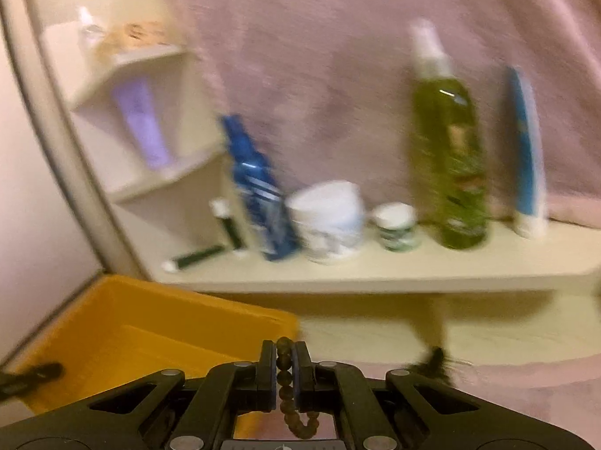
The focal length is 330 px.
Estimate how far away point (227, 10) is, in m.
0.240
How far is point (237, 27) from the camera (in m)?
0.248
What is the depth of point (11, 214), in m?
0.397
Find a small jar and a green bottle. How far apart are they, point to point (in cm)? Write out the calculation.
Small jar: at (394, 219), depth ≈ 26.2 cm
Green bottle: at (451, 171), depth ≈ 21.2 cm
Offset in the image plane ≈ 4.3 cm
Depth offset = 26.2 - 21.2 = 5.0 cm
Distance = √(offset in the image plane² + depth offset²) = √(4.3² + 5.0²) = 6.6 cm
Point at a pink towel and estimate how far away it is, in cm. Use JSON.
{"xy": [304, 50], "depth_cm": 24.0}
